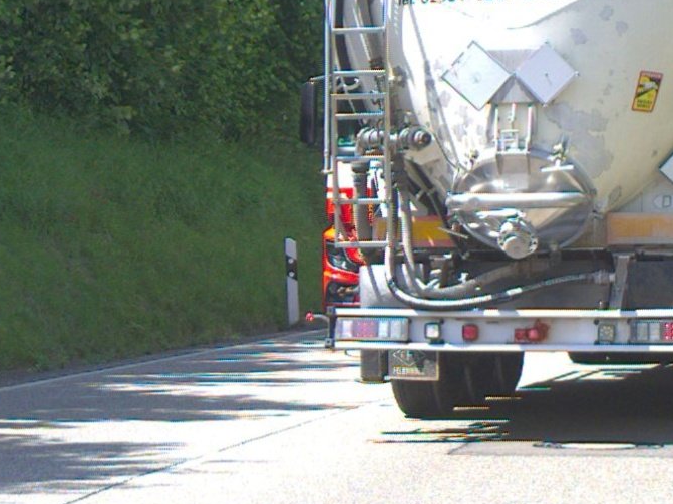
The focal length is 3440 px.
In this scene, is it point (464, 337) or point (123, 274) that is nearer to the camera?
point (464, 337)

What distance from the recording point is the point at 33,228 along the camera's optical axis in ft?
118

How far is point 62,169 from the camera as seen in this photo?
38232 mm

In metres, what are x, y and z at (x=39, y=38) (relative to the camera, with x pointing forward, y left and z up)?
(39.39, 3.41, 2.44)

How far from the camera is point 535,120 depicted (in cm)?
2035

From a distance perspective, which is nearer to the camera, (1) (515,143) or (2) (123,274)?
(1) (515,143)

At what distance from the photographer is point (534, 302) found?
20.5 meters

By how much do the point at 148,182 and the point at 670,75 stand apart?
22.1 meters

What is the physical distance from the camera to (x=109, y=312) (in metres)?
35.0

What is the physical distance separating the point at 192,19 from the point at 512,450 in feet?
81.3

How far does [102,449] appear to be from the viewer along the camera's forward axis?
2067 centimetres

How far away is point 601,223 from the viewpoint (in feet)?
68.0

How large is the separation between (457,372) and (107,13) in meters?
20.0

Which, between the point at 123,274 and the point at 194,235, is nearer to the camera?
the point at 123,274

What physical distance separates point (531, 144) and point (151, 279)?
17.6m

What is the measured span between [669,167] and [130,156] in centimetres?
2191

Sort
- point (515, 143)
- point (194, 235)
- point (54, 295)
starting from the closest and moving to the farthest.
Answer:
point (515, 143)
point (54, 295)
point (194, 235)

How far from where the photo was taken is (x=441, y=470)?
62.7 feet

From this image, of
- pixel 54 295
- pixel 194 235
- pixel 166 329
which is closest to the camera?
pixel 54 295

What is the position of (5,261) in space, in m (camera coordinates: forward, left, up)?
(33.51, 3.24, -0.09)

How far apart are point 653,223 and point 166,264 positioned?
18.7 m

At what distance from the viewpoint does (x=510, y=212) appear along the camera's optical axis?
802 inches

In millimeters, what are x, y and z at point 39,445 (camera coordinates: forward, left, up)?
(21242, 1838, -1192)
